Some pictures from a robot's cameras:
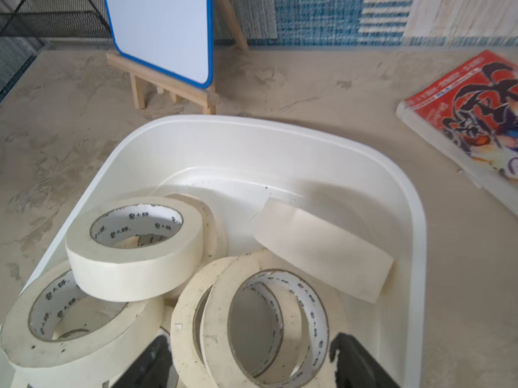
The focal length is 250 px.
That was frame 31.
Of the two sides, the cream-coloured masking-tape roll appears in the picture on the right.
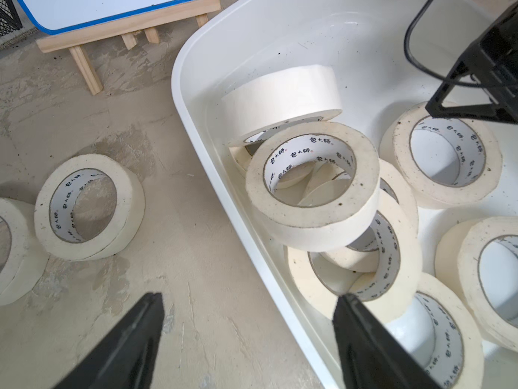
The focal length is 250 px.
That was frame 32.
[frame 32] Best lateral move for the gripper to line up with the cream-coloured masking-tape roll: left.
